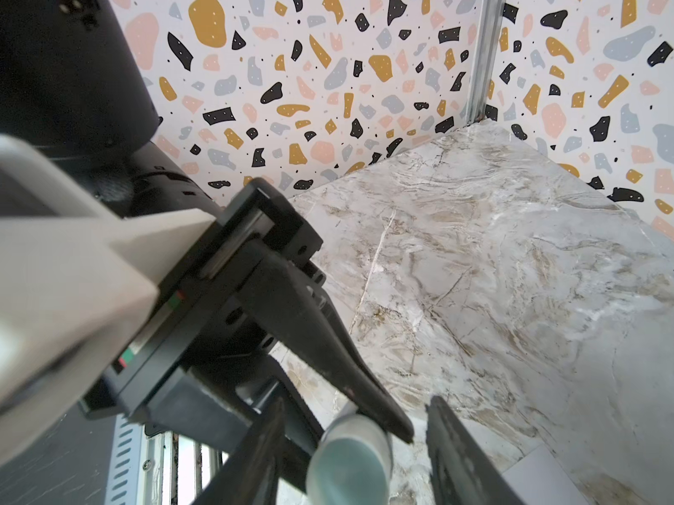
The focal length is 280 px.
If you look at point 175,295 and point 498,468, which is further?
point 498,468

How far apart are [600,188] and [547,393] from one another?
0.406 meters

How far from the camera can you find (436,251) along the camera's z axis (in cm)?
47.8

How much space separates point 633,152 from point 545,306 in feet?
0.986

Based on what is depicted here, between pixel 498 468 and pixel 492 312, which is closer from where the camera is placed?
pixel 498 468

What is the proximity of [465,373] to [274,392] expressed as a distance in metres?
0.307

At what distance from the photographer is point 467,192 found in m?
0.546

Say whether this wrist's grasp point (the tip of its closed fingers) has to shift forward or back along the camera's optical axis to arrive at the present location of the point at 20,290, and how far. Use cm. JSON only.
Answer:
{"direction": "back", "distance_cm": 5.8}

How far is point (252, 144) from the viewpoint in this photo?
2.009 ft

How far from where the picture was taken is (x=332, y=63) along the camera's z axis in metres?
0.559

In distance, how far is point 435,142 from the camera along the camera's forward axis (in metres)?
0.662

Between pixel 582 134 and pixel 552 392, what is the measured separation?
451 mm

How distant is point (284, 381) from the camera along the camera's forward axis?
0.461ft

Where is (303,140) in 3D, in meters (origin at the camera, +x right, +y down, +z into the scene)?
(-0.074, -0.234, 0.640)

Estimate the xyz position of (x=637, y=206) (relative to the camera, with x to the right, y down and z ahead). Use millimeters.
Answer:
(521, -75, 455)

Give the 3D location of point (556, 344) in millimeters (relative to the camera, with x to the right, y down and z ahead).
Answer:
(290, 113, 355)

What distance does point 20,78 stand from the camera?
0.095 metres

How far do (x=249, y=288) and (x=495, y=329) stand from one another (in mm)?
387

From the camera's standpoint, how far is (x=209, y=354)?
0.115m

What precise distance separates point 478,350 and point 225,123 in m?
0.580

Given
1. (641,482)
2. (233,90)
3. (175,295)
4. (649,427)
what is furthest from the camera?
(233,90)

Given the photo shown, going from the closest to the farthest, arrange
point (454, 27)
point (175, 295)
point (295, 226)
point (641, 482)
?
1. point (175, 295)
2. point (295, 226)
3. point (641, 482)
4. point (454, 27)

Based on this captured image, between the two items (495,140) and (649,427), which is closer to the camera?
(649,427)

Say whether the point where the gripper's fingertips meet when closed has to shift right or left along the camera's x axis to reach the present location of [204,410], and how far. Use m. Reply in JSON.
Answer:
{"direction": "left", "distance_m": 0.050}

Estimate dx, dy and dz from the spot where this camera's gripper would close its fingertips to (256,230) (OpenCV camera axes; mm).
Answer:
(-38, -58, 22)

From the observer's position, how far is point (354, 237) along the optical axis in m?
0.534

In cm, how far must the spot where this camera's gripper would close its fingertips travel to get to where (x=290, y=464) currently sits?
2.9
